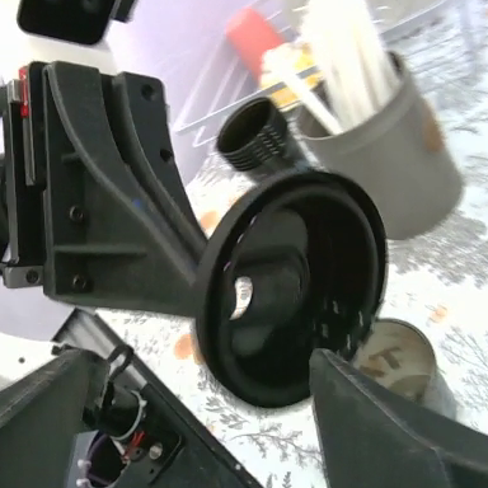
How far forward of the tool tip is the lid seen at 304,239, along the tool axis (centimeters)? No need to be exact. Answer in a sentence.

Ignoring sideways offset, the lid seen at 304,239 is ahead of the fingertips along the tool axis by 6 centimeters.

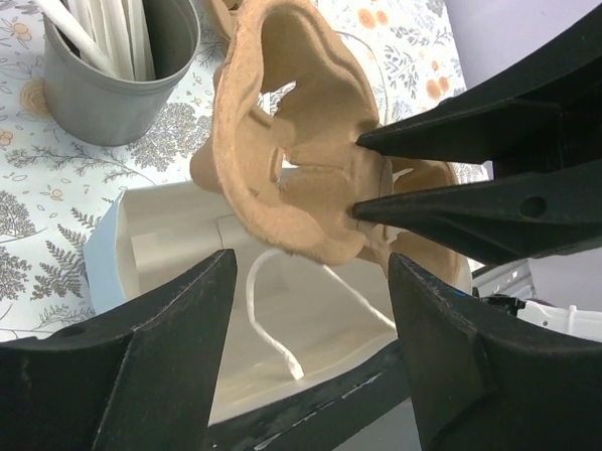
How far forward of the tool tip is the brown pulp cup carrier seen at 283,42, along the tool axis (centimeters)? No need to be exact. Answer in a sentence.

Ignoring sideways offset, the brown pulp cup carrier seen at 283,42 is ahead of the fingertips along the tool axis by 8 centimeters.

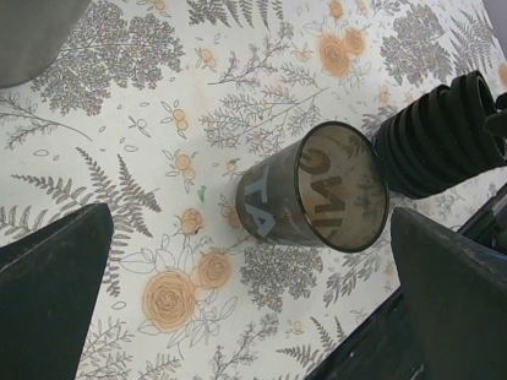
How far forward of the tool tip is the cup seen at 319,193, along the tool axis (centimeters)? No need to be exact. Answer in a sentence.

Ignoring sideways offset, the cup seen at 319,193 is ahead of the fingertips along the tool axis by 13 centimeters.

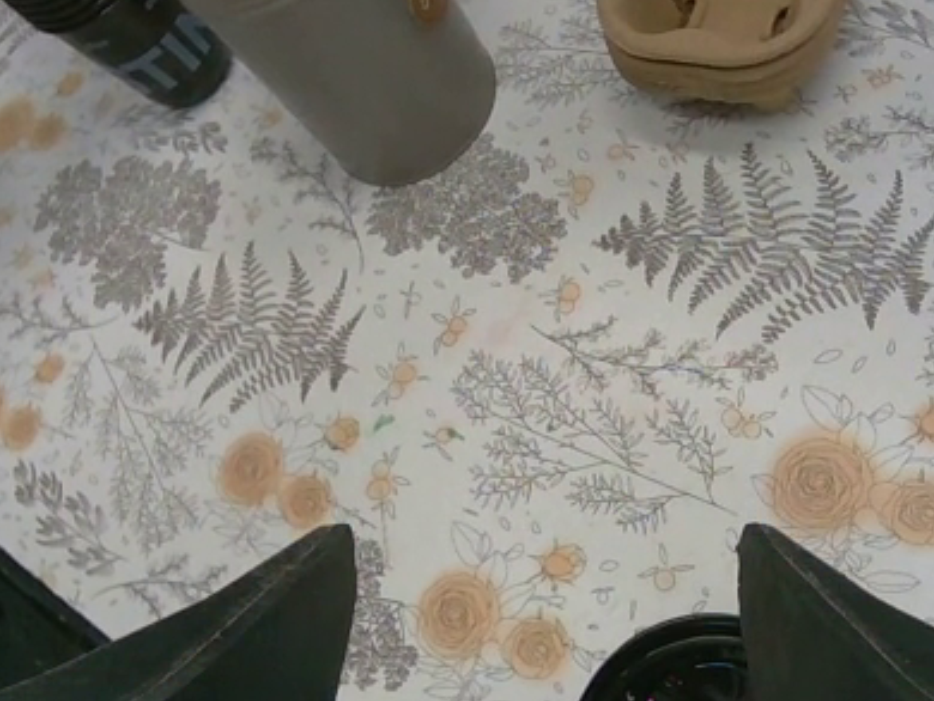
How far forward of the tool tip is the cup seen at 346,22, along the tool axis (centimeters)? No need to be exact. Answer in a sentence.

Ignoring sideways offset, the cup seen at 346,22 is ahead of the fingertips along the tool axis by 32 centimeters.

